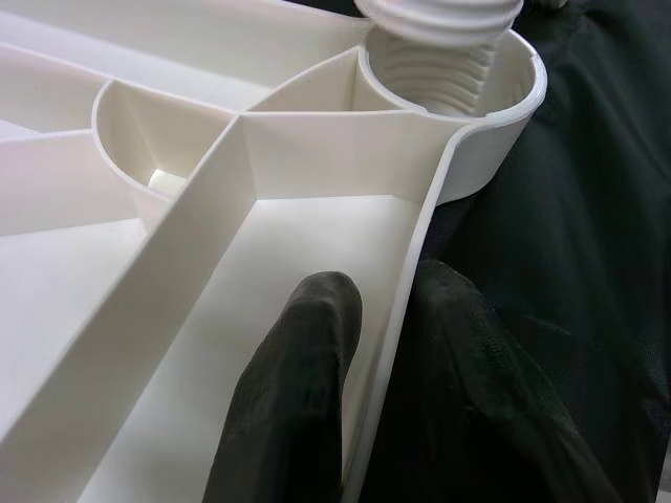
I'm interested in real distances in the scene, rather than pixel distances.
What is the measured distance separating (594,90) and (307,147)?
0.130m

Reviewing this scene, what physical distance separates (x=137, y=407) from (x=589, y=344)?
4.74 inches

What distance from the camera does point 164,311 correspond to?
0.111 meters

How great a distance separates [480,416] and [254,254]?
9.4 centimetres

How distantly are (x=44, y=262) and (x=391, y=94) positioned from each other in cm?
12.0

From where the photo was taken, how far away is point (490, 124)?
0.119 meters

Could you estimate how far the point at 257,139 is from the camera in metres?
0.128

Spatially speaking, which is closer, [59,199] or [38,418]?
[38,418]

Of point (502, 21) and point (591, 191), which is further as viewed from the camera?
point (591, 191)

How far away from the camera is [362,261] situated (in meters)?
0.133

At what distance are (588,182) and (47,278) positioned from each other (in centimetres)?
18.5

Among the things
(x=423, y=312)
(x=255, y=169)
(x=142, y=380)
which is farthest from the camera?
(x=255, y=169)

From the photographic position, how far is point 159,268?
105mm

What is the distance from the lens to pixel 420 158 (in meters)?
0.129

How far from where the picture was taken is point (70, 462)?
0.301ft

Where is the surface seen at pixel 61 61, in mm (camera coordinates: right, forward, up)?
(-90, 139, 62)

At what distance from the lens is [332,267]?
0.132 meters

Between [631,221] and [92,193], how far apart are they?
6.82 inches

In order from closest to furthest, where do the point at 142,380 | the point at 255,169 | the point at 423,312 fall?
the point at 423,312 < the point at 142,380 < the point at 255,169

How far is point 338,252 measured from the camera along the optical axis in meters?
0.135

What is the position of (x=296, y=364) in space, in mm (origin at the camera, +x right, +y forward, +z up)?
(-6, 63, -16)

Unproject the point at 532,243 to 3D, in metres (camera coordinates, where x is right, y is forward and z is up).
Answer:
(0.061, 0.136, 0.003)
